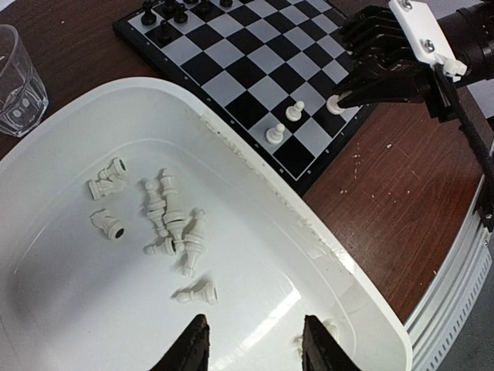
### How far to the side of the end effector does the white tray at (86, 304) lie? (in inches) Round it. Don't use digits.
left: six inches

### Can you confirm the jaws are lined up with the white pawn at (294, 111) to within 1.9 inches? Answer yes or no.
no

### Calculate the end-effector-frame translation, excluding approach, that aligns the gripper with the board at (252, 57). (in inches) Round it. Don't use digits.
left: zero inches, up: five inches

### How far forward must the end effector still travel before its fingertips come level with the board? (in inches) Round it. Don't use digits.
nine inches

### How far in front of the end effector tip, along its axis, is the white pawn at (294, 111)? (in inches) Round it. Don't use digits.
seven inches

